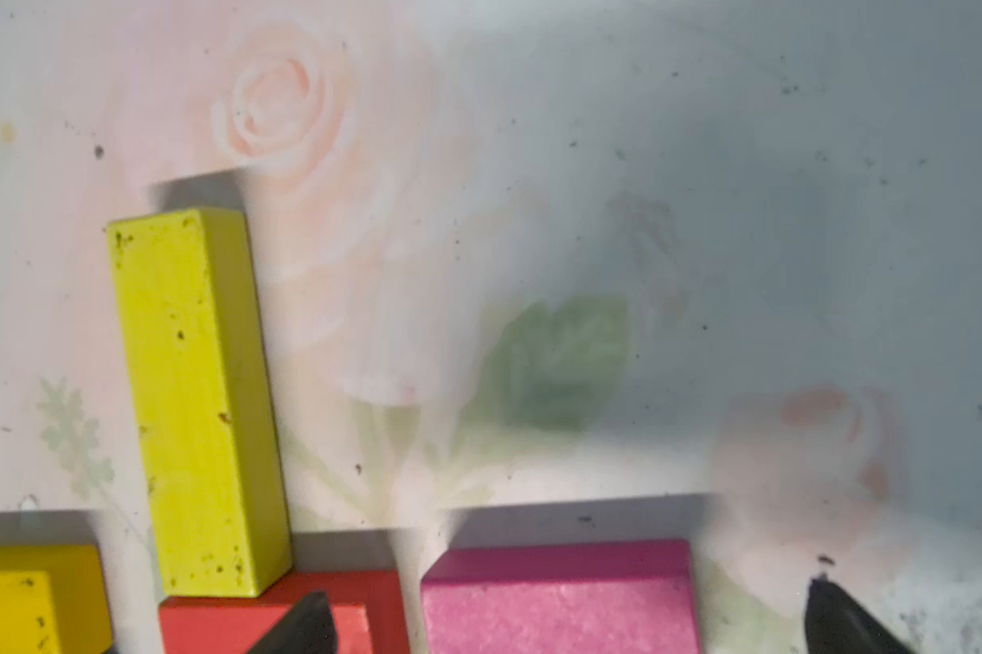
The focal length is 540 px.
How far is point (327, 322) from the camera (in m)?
0.137
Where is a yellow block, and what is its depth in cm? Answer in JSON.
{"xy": [183, 271], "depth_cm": 12.9}
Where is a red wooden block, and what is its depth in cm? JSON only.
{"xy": [209, 628], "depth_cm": 13.6}
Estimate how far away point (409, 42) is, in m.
0.127
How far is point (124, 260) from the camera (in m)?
0.133
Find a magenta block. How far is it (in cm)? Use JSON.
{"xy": [557, 628], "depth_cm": 11.5}
